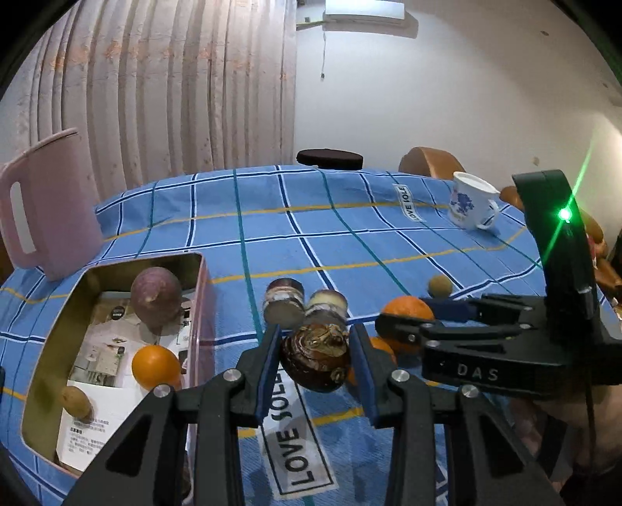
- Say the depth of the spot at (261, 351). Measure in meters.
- The depth is 0.095 meters.
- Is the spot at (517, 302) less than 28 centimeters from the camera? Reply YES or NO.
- YES
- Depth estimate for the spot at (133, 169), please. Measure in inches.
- About 32.3 inches from the camera.
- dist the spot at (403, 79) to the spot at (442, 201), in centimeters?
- approx 226.3 centimeters
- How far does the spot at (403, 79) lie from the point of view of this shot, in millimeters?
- Somewhere near 1730 millimeters.
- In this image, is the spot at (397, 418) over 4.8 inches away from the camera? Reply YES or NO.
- NO
